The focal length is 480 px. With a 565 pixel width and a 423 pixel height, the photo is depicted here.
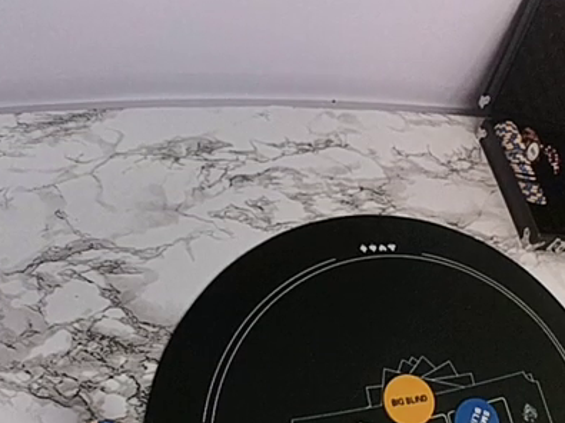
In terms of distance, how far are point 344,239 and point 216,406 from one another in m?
0.214

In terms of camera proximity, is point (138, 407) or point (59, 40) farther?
point (59, 40)

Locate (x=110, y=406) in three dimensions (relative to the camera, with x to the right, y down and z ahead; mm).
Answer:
(-136, 152, 342)

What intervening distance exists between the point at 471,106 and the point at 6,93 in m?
0.652

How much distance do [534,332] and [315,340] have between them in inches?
9.82

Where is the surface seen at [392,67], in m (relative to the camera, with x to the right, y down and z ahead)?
(0.146, -0.192, 0.613)

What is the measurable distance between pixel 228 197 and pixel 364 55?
26.2 cm

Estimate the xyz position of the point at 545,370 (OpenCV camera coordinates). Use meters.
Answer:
(0.275, 0.168, 0.436)

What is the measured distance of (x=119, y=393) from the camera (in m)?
0.350

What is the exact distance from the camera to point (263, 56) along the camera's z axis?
558 mm

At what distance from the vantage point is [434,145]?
2.032ft

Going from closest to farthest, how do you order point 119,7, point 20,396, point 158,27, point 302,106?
1. point 20,396
2. point 119,7
3. point 158,27
4. point 302,106

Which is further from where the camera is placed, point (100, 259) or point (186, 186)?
point (186, 186)

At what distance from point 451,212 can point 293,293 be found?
232 millimetres

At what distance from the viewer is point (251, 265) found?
17.55 inches

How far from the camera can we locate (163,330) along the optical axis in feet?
1.281

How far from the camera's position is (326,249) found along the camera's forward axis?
47.5 centimetres

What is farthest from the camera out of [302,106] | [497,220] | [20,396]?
[302,106]

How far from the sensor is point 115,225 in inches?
17.40

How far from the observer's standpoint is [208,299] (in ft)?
1.364

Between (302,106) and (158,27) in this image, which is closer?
(158,27)

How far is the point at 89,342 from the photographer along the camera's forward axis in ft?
1.210

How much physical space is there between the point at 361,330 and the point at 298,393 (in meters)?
0.087
